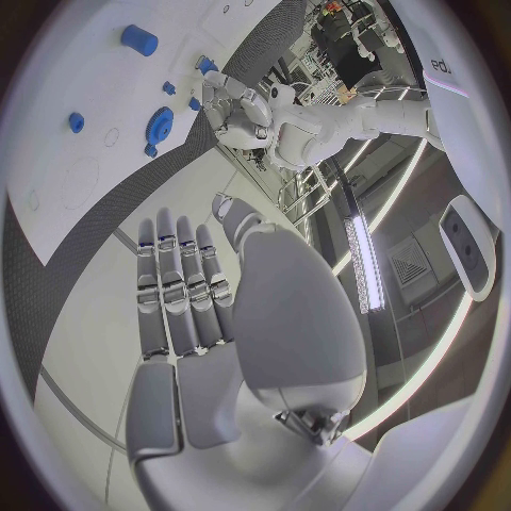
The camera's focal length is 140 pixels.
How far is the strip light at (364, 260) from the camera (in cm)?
53.5
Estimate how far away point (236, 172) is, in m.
1.370
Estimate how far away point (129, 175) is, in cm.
21.6
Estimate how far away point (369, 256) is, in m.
0.526
